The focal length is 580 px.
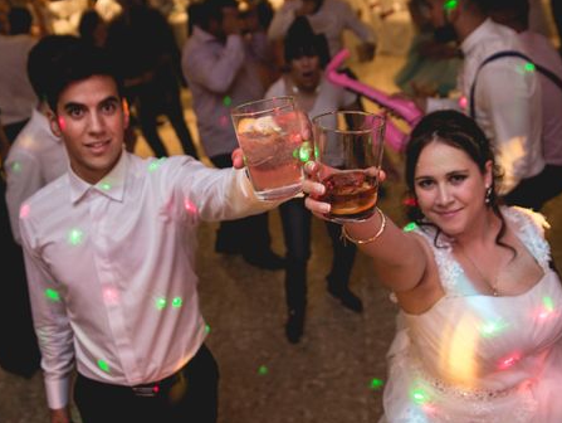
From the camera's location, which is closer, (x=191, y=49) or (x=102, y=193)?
(x=102, y=193)

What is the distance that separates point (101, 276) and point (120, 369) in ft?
0.79

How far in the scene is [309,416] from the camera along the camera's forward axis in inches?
93.6

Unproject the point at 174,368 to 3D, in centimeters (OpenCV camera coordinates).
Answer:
(-27, 39, 146)

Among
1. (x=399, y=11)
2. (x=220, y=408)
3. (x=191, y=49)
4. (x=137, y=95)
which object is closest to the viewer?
(x=220, y=408)

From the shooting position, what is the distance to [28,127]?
221 cm

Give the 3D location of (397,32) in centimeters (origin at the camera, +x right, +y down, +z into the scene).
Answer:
(142, -217, 697)

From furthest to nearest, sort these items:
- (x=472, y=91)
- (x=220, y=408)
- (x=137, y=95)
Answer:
(x=137, y=95), (x=220, y=408), (x=472, y=91)

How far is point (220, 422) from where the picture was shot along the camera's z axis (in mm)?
2433

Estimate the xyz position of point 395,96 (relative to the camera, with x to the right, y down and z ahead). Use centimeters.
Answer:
(44, -44, 221)

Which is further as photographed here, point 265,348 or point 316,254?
point 316,254

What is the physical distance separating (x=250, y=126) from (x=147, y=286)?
0.62m

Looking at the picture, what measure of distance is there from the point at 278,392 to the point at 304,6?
2511mm

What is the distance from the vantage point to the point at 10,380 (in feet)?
9.71

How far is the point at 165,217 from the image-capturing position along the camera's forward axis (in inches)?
55.1

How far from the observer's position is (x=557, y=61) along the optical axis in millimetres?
2280

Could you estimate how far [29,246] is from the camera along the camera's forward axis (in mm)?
1416

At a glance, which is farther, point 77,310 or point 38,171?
point 38,171

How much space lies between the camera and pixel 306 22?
100 inches

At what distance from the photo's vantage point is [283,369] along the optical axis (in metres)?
2.66

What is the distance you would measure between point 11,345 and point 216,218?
2097 millimetres

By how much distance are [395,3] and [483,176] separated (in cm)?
648

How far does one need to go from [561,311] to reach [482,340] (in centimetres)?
22
